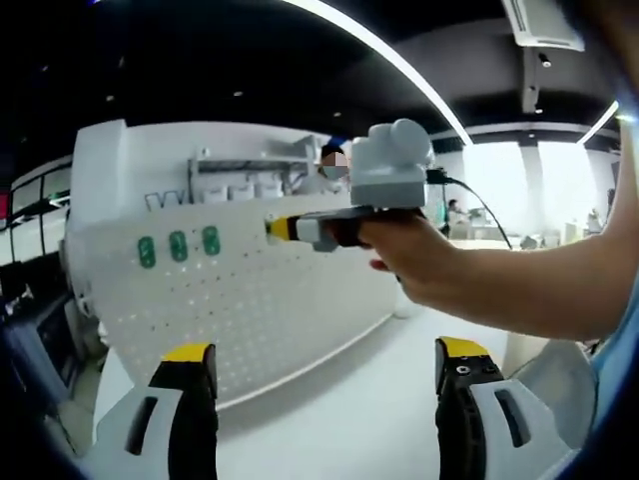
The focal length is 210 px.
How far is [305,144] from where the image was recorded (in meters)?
2.814

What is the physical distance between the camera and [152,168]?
1860 mm

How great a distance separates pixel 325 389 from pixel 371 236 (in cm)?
34.5

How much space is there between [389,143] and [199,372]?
18.6cm

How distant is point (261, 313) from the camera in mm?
345

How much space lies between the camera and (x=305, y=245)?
1.306ft

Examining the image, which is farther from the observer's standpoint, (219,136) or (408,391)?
(219,136)

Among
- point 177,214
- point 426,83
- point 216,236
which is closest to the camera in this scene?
point 177,214

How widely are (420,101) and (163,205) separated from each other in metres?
4.037

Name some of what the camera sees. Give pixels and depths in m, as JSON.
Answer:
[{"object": "white table", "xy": [399, 400], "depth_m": 0.289}, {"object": "white perforated mounting plate", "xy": [260, 300], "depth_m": 0.343}]

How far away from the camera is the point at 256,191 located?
225.0cm

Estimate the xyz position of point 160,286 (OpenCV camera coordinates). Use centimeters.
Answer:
(-23.2, 6.1, 23.5)

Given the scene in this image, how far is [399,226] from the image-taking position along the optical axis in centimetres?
16.5

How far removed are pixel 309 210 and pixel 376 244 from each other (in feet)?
0.809

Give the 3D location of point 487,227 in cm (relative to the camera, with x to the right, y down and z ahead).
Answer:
(225.8, -22.3, 224.8)

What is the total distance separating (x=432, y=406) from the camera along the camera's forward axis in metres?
0.252

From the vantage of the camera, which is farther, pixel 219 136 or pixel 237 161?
pixel 219 136

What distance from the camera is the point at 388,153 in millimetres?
150
